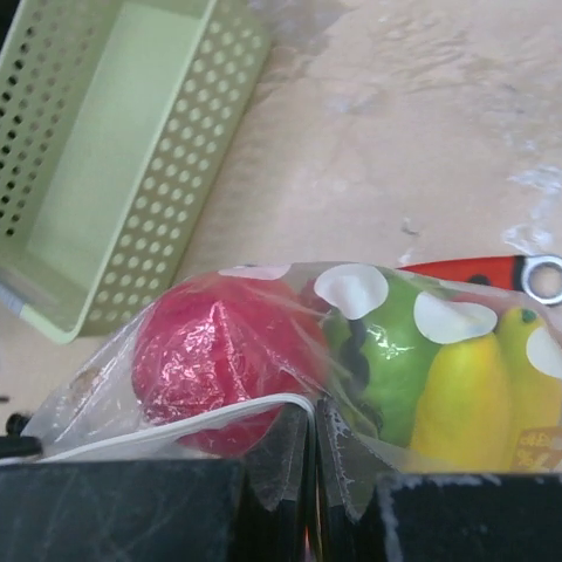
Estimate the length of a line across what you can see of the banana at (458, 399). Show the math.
True span ≈ 2.9 cm
Edges: (423, 392), (509, 409)
Apparent span = sqrt((509 - 423)^2 + (409 - 392)^2) = 88 px
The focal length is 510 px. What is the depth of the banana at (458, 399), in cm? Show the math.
Depth = focal length * true span / apparent span = 510 * 2.9 / 88 = 16.8 cm
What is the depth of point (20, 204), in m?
0.491
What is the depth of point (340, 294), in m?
0.182
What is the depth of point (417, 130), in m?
0.357
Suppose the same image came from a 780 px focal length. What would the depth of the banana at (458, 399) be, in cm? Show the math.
Depth = focal length * true span / apparent span = 780 * 2.9 / 88 = 25.7 cm
